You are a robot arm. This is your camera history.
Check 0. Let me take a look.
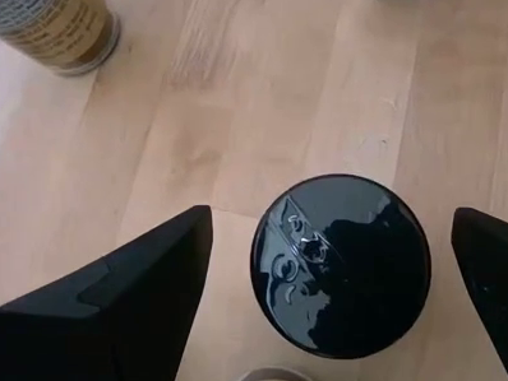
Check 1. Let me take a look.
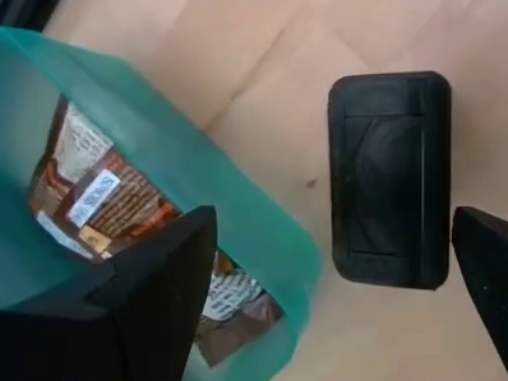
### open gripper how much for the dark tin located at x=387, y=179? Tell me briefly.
Looks like 3.0 cm.

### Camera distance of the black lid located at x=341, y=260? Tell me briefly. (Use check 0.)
9.8 cm, roughly.

